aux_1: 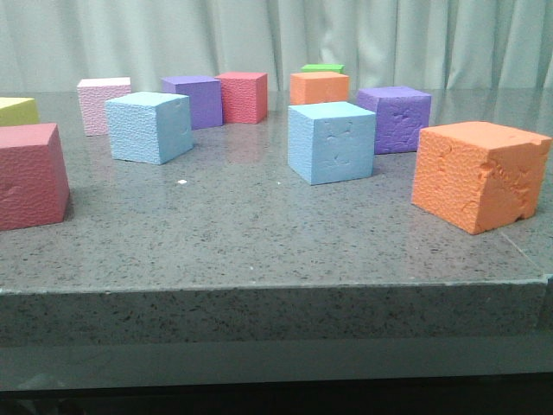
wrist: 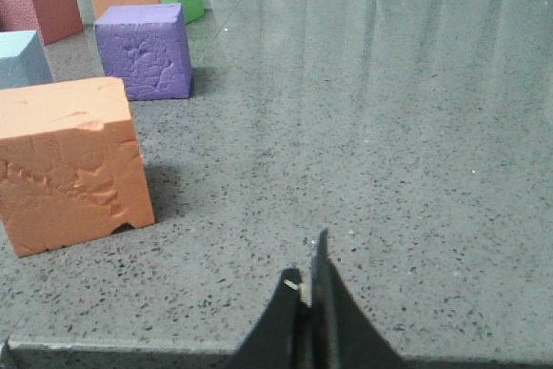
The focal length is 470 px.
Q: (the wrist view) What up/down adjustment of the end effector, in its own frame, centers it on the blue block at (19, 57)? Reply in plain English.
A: Go 3.6 centimeters up.
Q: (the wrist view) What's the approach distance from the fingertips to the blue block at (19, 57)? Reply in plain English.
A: 19.4 centimeters or so.
